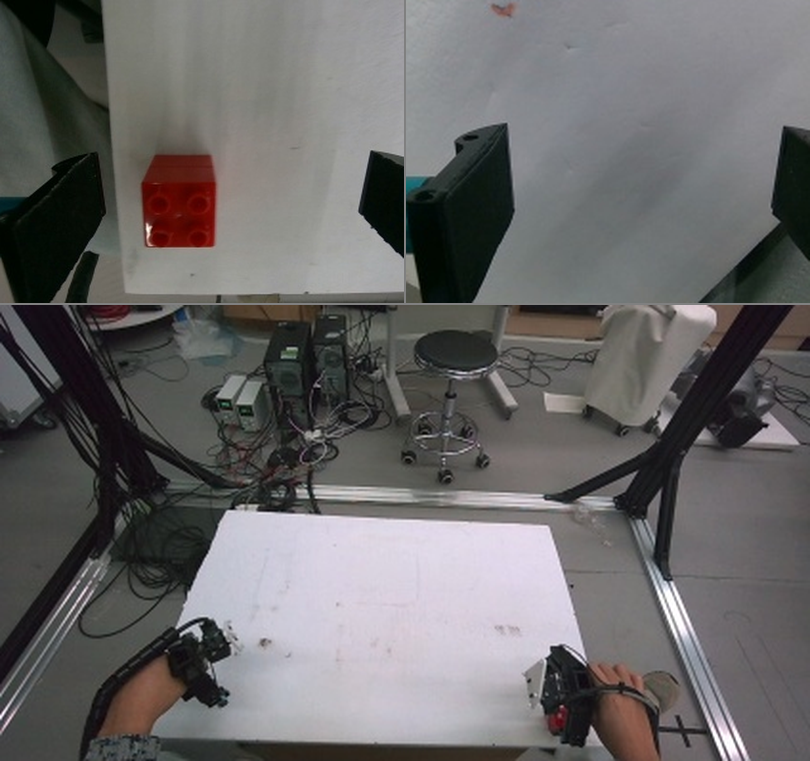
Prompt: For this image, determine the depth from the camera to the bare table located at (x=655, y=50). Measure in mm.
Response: The bare table located at (x=655, y=50) sits about 150mm away.

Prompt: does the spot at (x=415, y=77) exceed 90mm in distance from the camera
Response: Yes

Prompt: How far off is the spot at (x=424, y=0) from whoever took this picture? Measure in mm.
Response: Close to 150mm.

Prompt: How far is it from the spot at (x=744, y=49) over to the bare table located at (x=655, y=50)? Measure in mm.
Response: Around 34mm.

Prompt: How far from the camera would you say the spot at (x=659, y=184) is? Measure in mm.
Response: Estimated at 165mm.

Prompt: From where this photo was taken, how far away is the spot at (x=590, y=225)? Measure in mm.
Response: Close to 172mm.

